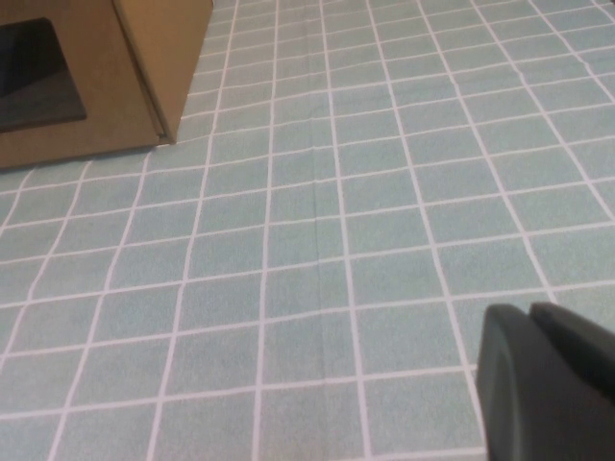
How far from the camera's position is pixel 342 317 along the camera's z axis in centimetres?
29.0

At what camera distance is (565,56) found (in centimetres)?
44.4

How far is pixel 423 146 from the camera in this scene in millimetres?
388

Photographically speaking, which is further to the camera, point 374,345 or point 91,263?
point 91,263

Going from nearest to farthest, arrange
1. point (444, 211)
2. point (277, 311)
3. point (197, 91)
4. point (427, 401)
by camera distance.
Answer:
point (427, 401)
point (277, 311)
point (444, 211)
point (197, 91)

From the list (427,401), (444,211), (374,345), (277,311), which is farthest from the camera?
(444,211)

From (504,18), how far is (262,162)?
10.50 inches

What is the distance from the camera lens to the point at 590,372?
3.47 inches

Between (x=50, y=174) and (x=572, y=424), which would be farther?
(x=50, y=174)

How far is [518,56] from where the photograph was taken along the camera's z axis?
0.456 meters

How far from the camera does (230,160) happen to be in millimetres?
415

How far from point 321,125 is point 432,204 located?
4.95 inches

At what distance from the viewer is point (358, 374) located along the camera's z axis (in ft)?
0.864

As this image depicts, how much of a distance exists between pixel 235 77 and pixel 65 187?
0.179 m

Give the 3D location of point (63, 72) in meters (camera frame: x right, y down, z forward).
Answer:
(-0.162, -0.113, 0.401)

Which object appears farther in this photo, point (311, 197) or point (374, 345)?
point (311, 197)

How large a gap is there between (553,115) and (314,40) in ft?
0.796

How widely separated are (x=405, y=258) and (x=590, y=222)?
0.098 meters

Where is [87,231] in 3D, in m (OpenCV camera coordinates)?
(-0.139, -0.003, 0.382)

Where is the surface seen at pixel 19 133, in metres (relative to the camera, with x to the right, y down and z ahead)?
(-0.208, -0.077, 0.435)

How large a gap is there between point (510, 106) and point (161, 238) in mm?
253

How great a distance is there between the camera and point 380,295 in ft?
0.972

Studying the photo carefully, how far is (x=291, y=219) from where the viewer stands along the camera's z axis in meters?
0.354
